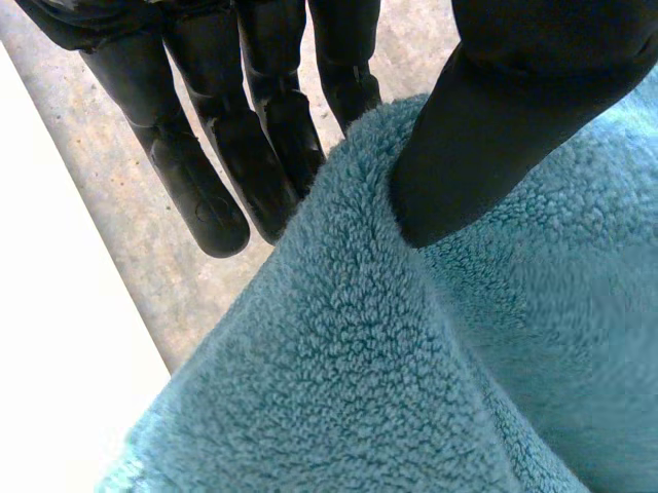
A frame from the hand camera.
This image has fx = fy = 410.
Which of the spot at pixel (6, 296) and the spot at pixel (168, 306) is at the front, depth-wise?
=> The spot at pixel (6, 296)
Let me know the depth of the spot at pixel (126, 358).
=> 0.591 m
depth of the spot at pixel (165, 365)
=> 0.675 m
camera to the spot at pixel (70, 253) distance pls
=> 0.612 m
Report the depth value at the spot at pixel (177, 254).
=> 0.684 m
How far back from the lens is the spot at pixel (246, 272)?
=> 0.687 m
